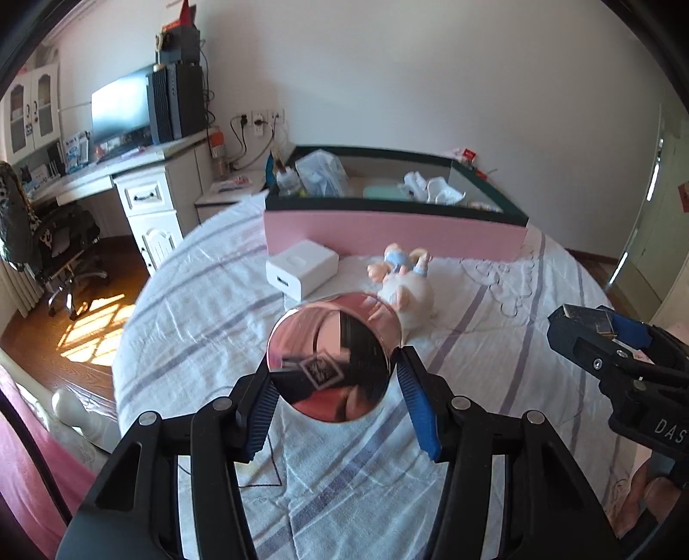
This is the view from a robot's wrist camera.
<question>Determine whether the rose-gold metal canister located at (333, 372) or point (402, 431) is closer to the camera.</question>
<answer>rose-gold metal canister located at (333, 372)</answer>
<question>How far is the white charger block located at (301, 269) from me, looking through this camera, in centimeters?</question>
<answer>20.6</answer>
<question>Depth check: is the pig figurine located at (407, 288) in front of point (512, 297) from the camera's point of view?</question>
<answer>yes</answer>
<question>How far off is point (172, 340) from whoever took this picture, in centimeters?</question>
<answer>16.6</answer>
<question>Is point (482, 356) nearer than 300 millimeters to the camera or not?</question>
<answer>yes</answer>
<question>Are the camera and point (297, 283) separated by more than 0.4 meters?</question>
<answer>no</answer>
